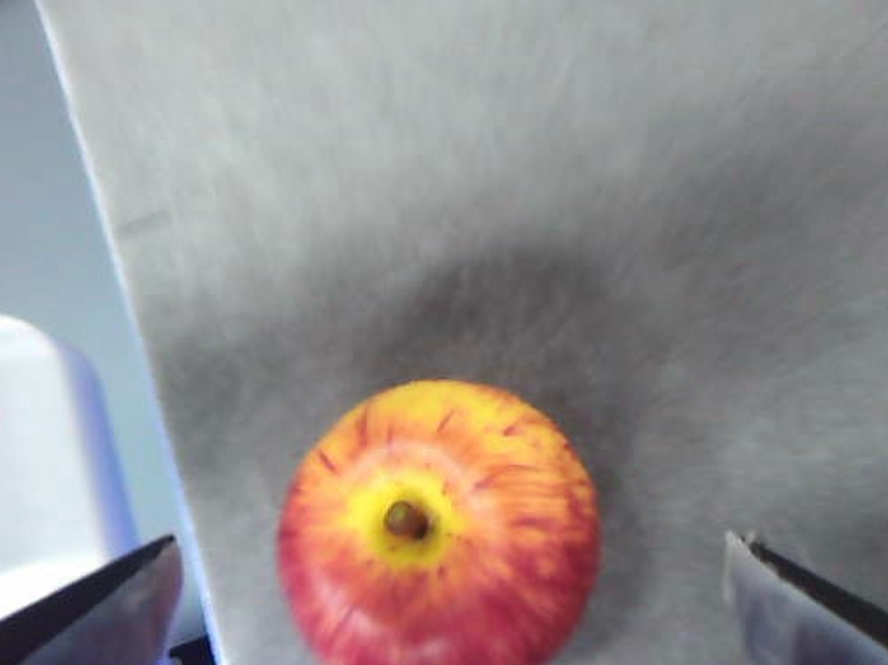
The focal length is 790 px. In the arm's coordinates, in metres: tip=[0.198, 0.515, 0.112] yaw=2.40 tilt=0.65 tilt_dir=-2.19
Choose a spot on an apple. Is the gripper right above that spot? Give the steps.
Apple: at (439, 541)
Where the gripper would land: (472, 565)
Offset right in the picture ≈ -0.006 m
Offset up in the picture ≈ 0.005 m
Picture right, in the arm's axes = (cos(yaw), sin(yaw)) = (cos(2.40), sin(2.40)) = (-0.737, 0.675)
Picture up, in the arm's axes = (-sin(yaw), cos(yaw)) = (-0.675, -0.737)
Move = offset right × picture right + offset up × picture up = -0.006 × (-0.737, 0.675) + 0.005 × (-0.675, -0.737) = (0.001, -0.008) m
Goal = tip + move = (0.198, 0.515) + (0.001, -0.008) = (0.199, 0.507) m
Length of the move = √(0.001² + (-0.008)²) = 0.008 m
Lined up (within 0.02 m)? 0.008 < 0.02, so yes
